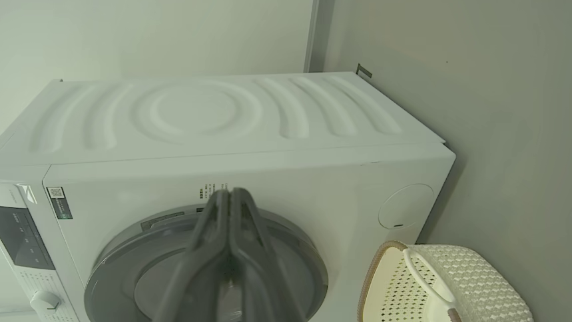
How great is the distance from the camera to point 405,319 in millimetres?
707

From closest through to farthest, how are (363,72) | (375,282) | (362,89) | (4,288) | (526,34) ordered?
(526,34) → (375,282) → (362,89) → (363,72) → (4,288)

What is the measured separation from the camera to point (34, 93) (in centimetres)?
87.5

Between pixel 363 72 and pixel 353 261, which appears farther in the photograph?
pixel 363 72

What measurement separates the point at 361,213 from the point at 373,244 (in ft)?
0.32

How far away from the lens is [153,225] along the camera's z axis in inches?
19.78

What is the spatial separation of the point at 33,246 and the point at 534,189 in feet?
2.47

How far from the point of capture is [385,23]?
806 millimetres

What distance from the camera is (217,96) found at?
2.241 ft

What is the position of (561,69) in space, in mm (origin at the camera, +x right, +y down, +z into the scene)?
(334, -113, 439)

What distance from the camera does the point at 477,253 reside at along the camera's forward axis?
0.58 m

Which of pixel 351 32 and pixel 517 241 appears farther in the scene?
pixel 351 32

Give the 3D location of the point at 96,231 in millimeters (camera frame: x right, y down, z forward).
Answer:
(-303, 115, 488)

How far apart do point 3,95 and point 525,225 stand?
126.2 centimetres

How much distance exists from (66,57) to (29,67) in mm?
115

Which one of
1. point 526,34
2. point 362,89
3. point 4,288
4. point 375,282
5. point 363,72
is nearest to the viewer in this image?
point 526,34

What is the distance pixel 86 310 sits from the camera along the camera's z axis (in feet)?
1.81

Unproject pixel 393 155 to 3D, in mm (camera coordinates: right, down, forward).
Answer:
(175, -11, 574)

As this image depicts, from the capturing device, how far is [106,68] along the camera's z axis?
2.962 feet

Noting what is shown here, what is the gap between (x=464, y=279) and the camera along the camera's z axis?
516 mm

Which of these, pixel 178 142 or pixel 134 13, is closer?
pixel 178 142

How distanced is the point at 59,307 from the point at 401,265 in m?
0.66

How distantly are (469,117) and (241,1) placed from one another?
2.164 ft
